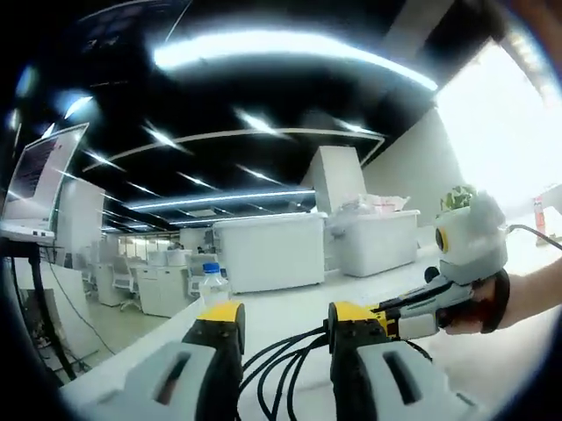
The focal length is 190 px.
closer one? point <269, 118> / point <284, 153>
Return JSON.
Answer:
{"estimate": "point <269, 118>"}
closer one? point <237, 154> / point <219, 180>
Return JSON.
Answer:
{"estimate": "point <237, 154>"}
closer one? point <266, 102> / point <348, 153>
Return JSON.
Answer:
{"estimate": "point <266, 102>"}
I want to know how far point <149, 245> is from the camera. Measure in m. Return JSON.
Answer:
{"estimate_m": 4.1}
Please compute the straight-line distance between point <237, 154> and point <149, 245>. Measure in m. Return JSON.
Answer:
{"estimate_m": 3.6}
